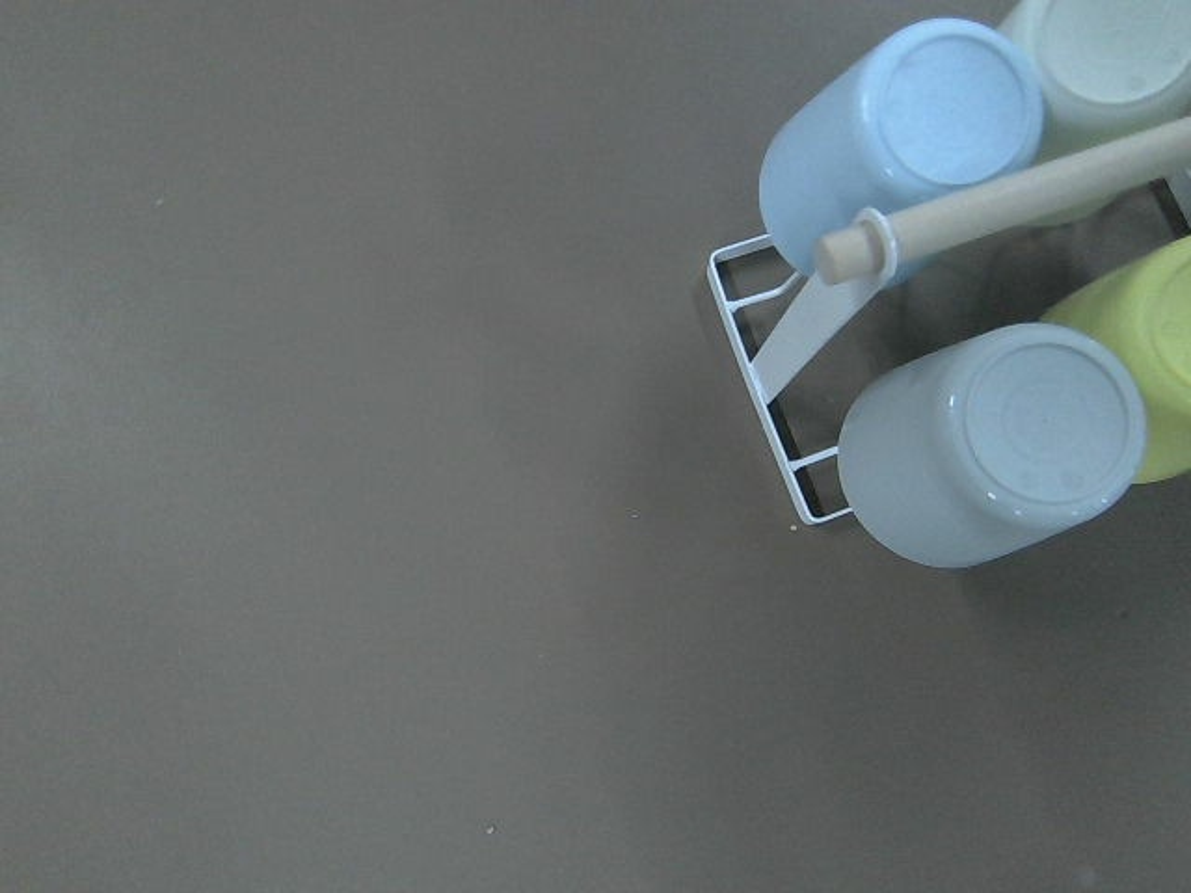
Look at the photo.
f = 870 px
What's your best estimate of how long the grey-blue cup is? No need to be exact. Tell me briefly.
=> That's around 9 centimetres.
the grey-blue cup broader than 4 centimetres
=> yes
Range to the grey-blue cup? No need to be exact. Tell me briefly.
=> Around 24 centimetres.
